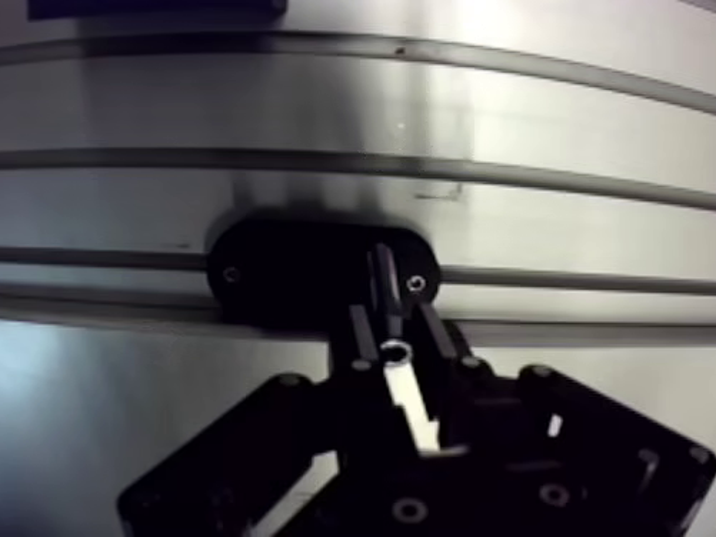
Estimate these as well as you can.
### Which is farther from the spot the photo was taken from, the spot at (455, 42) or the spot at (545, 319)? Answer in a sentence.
That's the spot at (545, 319).

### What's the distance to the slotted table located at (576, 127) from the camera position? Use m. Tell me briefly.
0.227 m from the camera.

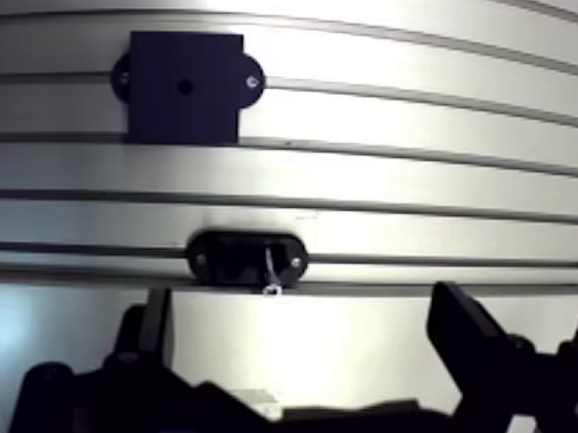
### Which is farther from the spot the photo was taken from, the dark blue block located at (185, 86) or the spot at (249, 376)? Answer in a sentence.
That's the spot at (249, 376).

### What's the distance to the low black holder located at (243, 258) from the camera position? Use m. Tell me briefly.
0.449 m from the camera.

